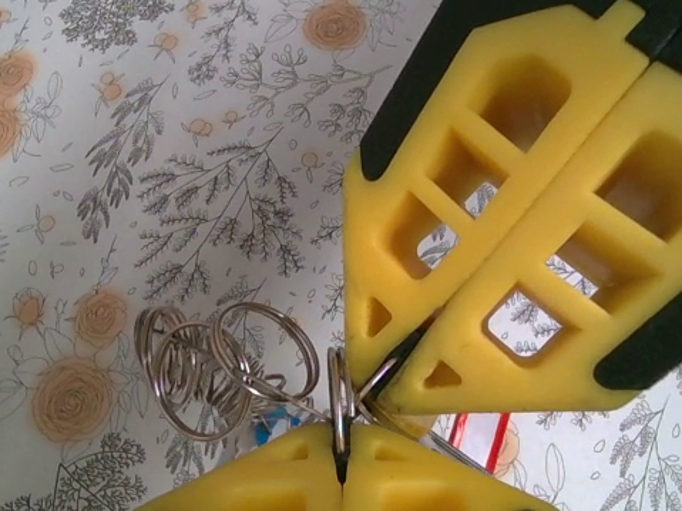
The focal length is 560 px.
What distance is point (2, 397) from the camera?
0.267 metres

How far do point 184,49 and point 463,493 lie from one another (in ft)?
1.093

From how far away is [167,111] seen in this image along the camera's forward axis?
0.324m

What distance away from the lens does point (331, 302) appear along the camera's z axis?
11.10 inches

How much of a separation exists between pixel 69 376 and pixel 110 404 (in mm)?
26

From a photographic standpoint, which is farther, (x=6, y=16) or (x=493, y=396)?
(x=6, y=16)

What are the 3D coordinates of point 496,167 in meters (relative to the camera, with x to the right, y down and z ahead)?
(0.021, -0.012, 0.075)

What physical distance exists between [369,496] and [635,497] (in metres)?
0.235

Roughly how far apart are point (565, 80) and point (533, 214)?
17 mm

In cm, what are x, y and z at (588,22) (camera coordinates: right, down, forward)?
(2.9, -2.7, 6.4)

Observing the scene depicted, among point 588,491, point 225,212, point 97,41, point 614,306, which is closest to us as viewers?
point 614,306

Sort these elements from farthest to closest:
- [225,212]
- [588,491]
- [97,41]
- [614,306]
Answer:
[97,41], [225,212], [588,491], [614,306]

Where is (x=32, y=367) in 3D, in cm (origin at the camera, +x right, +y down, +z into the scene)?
(-15.4, 5.6, 27.2)

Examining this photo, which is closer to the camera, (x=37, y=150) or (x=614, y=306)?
(x=614, y=306)

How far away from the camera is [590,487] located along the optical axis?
0.821ft

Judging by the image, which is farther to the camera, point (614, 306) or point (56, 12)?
point (56, 12)

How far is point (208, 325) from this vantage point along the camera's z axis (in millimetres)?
272

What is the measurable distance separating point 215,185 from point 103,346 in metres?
0.103

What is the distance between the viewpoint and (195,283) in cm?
28.6

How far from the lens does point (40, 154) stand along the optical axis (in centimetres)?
31.5

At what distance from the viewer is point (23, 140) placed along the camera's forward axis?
318 mm

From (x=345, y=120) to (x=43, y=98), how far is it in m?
0.183

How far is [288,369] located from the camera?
10.65 inches
